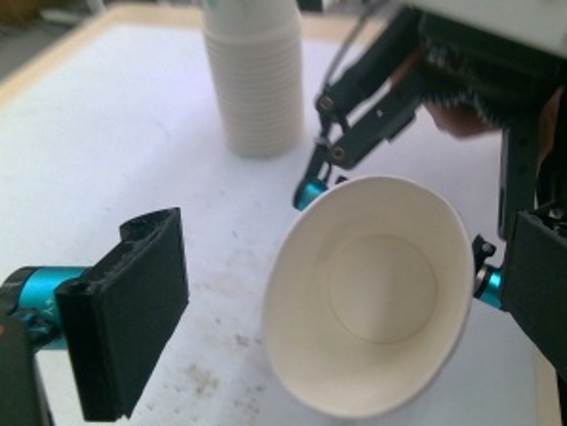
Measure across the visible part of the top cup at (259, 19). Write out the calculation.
Actual size ≈ 6.0 cm
Opposite edges: (204, 19), (292, 19)
Size in pixels = 292 - 204 = 88 px
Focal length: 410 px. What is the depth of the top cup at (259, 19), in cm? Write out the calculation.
Distance = focal length * actual size / size in pixels = 410 * 6.0 / 88 = 28.0 cm
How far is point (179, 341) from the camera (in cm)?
24.6
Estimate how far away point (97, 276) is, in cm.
6.7
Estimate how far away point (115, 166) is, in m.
0.355
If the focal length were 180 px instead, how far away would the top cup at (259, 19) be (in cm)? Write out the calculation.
Distance = focal length * actual size / size in pixels = 180 * 6.0 / 88 = 12.3 cm
